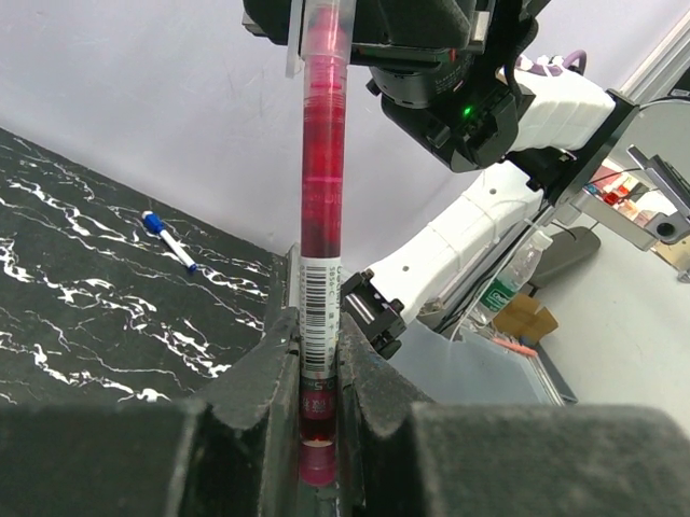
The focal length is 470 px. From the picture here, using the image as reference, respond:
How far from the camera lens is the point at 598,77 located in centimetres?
68.3

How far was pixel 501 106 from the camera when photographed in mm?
264

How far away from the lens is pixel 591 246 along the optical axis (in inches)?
112.09

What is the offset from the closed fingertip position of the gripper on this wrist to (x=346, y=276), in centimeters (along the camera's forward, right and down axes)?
(66.4, 1.1, 1.2)

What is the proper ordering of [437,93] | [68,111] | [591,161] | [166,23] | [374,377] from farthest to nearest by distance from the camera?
[68,111]
[166,23]
[591,161]
[437,93]
[374,377]

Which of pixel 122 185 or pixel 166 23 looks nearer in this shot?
pixel 166 23

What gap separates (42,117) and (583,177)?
69.9 cm

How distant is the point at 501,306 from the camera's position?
88.8 cm

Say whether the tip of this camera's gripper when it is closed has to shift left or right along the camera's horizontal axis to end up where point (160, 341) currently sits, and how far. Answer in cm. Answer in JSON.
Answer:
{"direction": "left", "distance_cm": 18.3}

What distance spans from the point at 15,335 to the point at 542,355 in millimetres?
2860

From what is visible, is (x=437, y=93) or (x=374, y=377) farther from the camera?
(x=437, y=93)

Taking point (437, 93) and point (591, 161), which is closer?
point (437, 93)

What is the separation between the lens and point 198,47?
0.614 m

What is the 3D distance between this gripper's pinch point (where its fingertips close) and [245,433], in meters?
0.108

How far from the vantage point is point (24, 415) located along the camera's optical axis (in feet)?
0.107

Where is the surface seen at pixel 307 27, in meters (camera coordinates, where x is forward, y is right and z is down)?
(0.104, -0.008, -0.052)

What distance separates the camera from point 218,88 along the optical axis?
2.110 ft

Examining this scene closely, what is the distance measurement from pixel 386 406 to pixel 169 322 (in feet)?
1.560

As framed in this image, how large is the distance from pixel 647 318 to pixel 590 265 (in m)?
0.503

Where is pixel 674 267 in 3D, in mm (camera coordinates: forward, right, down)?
(2388, 1655, 46)

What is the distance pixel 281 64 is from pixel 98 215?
1.030 feet

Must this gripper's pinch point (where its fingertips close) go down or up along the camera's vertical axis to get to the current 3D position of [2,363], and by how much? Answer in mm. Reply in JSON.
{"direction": "down", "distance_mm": 67}

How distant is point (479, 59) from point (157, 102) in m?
0.521

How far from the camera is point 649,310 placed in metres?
2.402

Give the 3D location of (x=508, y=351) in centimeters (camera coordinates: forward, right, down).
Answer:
(93.7, 32.4, 18.6)

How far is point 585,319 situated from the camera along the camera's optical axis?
267.5cm

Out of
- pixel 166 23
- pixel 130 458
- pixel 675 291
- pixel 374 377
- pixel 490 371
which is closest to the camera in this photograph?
pixel 130 458
